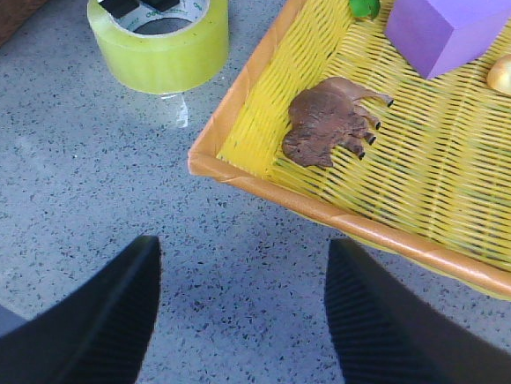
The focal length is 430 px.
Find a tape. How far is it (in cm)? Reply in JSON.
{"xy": [172, 62], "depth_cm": 33.7}
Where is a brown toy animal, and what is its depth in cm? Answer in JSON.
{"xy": [327, 114], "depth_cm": 29.1}
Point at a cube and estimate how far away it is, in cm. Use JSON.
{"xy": [452, 9], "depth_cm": 30.7}
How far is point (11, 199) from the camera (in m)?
0.30
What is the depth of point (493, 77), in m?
0.33
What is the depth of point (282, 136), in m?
0.30
